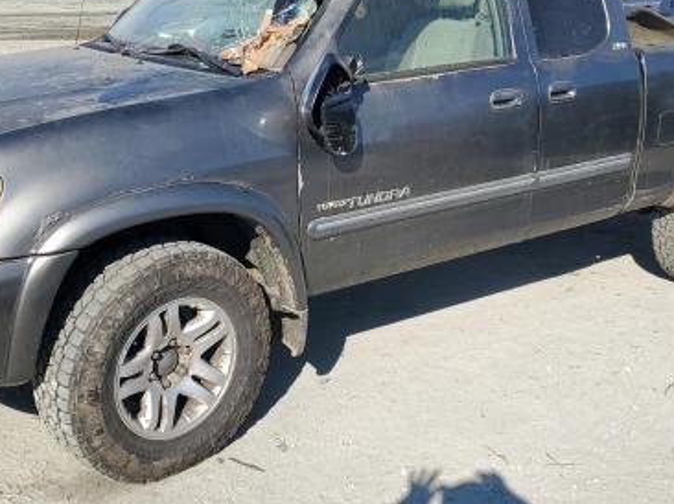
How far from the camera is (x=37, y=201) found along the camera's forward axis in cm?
281

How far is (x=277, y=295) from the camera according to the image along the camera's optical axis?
11.4 feet

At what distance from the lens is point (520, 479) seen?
3.34 metres

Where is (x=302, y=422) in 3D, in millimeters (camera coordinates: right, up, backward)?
(-136, -679, -3733)

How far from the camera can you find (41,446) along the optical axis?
11.5 ft

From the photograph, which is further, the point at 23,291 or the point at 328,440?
the point at 328,440

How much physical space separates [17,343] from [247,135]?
102cm

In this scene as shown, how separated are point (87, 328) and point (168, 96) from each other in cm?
83

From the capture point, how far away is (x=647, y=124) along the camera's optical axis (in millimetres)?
4525

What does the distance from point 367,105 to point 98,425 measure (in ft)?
4.92

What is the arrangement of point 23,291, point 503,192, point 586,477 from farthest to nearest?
point 503,192
point 586,477
point 23,291

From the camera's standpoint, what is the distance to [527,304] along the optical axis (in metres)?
5.01

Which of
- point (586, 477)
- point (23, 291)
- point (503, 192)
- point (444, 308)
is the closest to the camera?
point (23, 291)

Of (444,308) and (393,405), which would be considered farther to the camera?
(444,308)

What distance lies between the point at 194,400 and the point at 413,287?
2107mm

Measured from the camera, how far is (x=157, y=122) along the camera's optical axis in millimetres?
3057

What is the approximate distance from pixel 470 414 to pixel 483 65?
1452 millimetres

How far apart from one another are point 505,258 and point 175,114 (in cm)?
312

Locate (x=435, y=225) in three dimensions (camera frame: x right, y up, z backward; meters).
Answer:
(0.41, 0.11, -3.83)

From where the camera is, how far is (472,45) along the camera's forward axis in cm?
389

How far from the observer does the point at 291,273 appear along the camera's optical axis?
3.40m

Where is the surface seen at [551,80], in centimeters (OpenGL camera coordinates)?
(95, 76, -405)

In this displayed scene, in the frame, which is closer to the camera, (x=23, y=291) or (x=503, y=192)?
(x=23, y=291)
